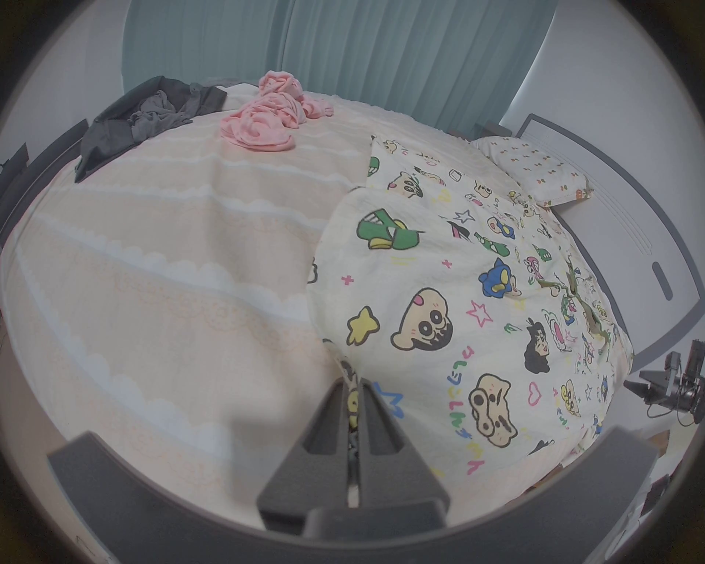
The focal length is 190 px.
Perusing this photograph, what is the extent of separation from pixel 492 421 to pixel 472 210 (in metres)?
0.242

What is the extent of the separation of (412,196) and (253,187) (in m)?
0.158

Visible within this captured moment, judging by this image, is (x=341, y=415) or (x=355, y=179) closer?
(x=341, y=415)

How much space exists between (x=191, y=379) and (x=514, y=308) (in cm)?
24.9

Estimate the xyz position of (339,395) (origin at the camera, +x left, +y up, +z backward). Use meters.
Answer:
(0.005, -0.049, -0.074)

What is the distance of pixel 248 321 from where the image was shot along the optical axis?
0.091m

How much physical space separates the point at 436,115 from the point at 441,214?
154.9cm

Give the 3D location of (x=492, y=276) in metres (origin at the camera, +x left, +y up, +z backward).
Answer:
(-0.129, 0.005, -0.148)

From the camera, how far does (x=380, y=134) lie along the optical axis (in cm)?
37.2

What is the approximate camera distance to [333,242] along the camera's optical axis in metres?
0.129

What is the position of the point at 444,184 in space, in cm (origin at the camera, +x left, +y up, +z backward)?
(-14.8, 15.4, -26.1)

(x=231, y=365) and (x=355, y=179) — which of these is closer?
(x=231, y=365)

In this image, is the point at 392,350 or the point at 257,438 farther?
the point at 392,350

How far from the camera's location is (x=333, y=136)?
268 millimetres

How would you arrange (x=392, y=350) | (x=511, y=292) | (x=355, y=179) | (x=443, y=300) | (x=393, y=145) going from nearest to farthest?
(x=392, y=350) → (x=443, y=300) → (x=511, y=292) → (x=355, y=179) → (x=393, y=145)

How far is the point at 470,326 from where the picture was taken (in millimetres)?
119

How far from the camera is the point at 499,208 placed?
0.934ft

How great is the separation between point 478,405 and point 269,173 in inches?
10.41

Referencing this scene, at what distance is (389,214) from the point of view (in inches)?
5.66

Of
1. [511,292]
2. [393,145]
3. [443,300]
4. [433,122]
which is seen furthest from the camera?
[433,122]

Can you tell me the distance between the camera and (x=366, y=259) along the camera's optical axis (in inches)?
4.87

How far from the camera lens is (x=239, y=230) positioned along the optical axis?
12.4 centimetres

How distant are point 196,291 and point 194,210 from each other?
0.083 metres
